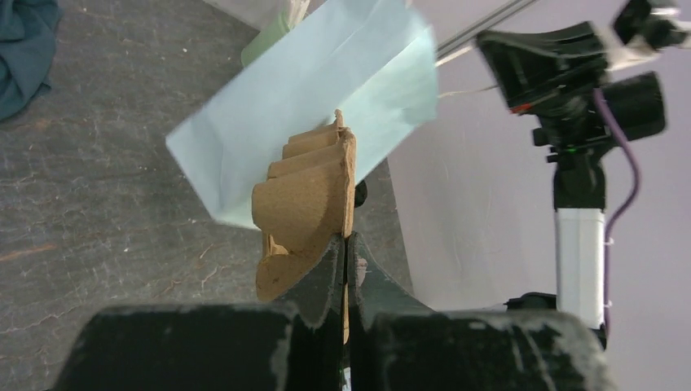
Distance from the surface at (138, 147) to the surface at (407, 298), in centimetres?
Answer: 59.7 centimetres
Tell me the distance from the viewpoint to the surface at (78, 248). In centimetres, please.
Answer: 45.8 centimetres
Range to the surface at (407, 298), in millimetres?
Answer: 82 millimetres
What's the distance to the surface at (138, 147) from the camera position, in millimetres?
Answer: 554 millimetres
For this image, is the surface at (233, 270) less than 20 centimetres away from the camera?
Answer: No
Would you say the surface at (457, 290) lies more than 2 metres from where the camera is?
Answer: No
